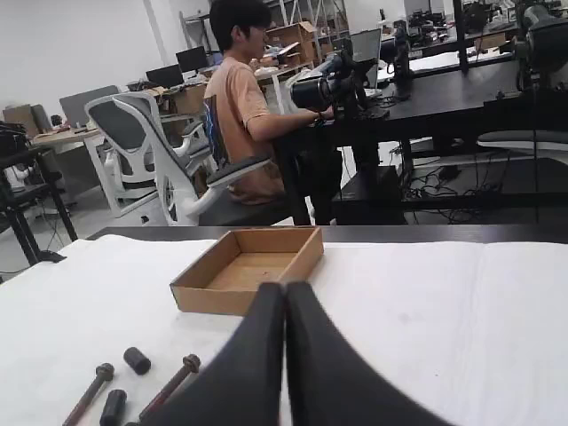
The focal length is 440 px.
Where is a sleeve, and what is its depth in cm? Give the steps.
Location: (247, 95)
Edge pixels: (235, 100), (260, 90)
Span in pixels = √((260 − 235)² + (100 − 90)²) = 27 px
Actual span ≈ 10.0 cm
Distance = focal length × actual span ÷ span in pixels = 440 × 10.0 ÷ 27 = 163.0 cm
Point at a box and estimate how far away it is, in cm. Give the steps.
Location: (222, 281)
Edge pixels: (177, 306), (317, 227)
Span in pixels = √((317 − 177)² + (306 − 227)²) = 161 px
Actual span ≈ 21.1 cm
Distance = focal length × actual span ÷ span in pixels = 440 × 21.1 ÷ 161 = 57.7 cm
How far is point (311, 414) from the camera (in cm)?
6.4
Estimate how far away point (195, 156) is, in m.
1.917
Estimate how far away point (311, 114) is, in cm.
150.9
